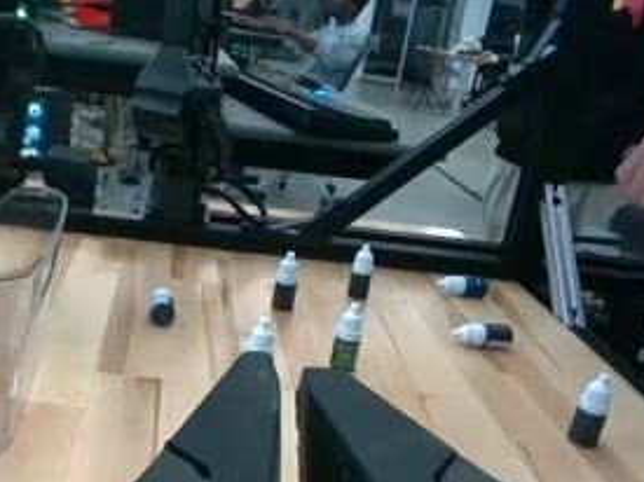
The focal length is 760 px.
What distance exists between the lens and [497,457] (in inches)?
17.50

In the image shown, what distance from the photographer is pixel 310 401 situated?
0.090 m

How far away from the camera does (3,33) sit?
0.463 meters

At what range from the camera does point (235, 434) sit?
7.7 cm

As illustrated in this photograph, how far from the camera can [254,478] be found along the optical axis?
2.66 inches
